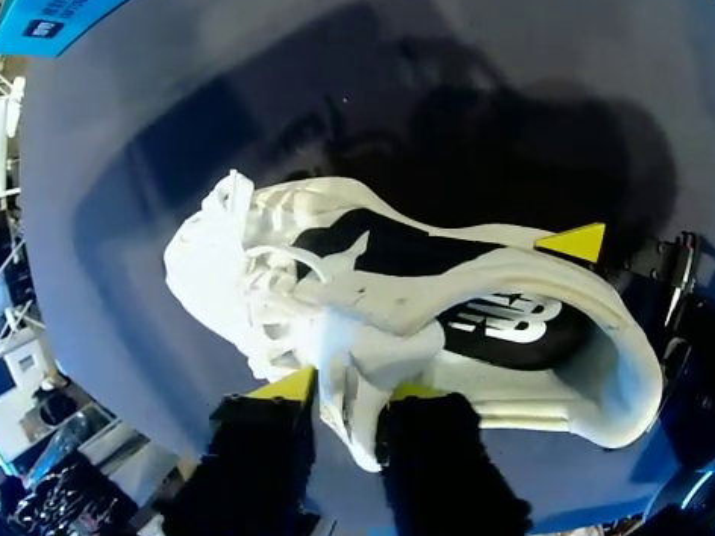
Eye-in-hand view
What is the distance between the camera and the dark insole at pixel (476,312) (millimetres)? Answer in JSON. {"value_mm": 164}
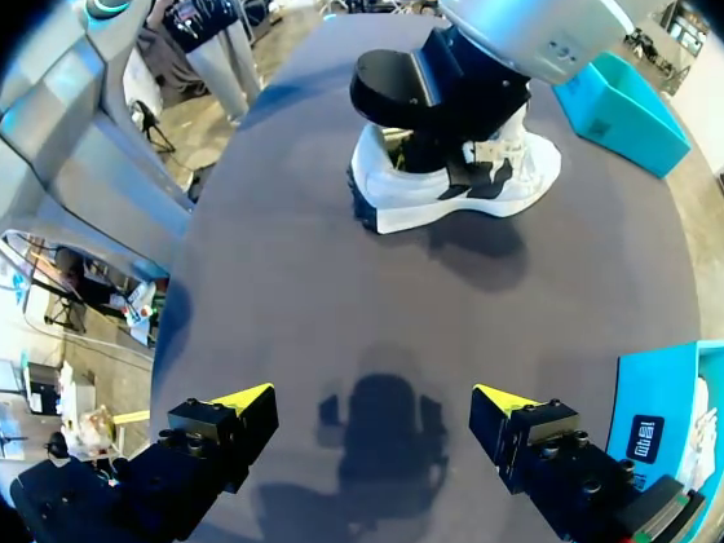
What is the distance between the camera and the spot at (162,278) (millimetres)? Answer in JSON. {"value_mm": 823}
